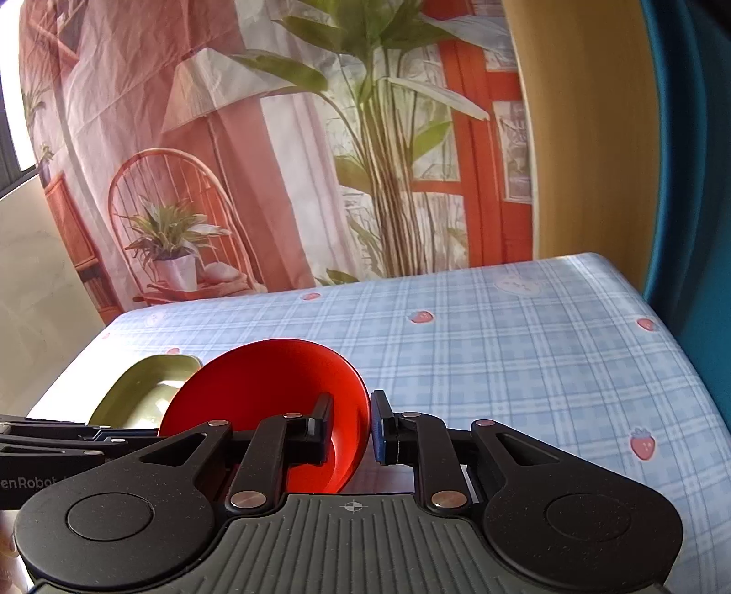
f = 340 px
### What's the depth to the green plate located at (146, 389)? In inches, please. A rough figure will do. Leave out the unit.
14

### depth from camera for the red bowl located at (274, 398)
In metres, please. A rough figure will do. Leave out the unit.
0.21

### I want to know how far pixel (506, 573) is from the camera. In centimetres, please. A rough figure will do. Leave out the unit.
4

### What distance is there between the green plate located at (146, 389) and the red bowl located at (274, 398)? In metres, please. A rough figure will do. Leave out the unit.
0.25

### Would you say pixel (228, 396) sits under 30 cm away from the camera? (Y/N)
Y

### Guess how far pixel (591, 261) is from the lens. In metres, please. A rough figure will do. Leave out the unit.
0.41

